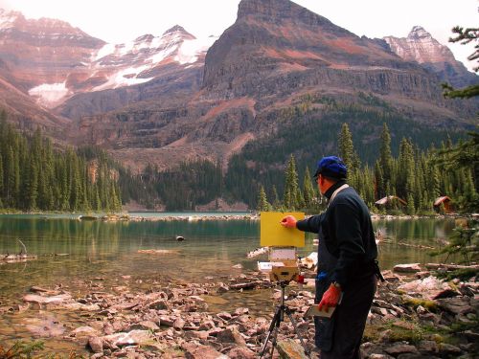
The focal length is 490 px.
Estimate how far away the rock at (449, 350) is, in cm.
830.5
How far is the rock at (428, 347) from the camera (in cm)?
873.4
